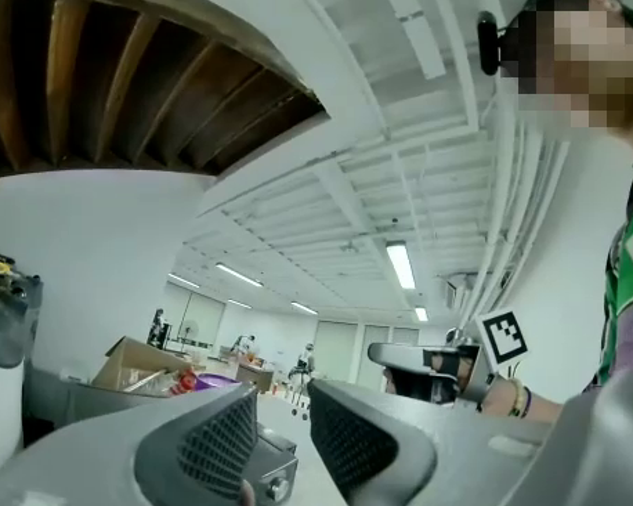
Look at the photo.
Quick one: how much further out is the point at (249, 275) than the point at (467, 195)?
A) 1.45 m
B) 0.74 m
C) 0.38 m
D) 2.84 m
D) 2.84 m
Report the depth value at the point at (232, 338).
A) 7.99 m
B) 5.05 m
B) 5.05 m
I'd like to know the distance between the point at (411, 107) and the point at (209, 357).
A) 12.30 m
B) 17.52 m
C) 8.63 m
D) 6.06 m
D) 6.06 m
Let me know whether the point at (209, 357) is farther from the camera than 10 m.
A) Yes
B) No
B) No
How far is the point at (357, 162) from where the picture was taken?
A) 0.80 m
B) 1.73 m
B) 1.73 m
What's the camera's distance to the point at (328, 216)?
A) 1.43 m
B) 4.23 m
C) 2.46 m
C) 2.46 m
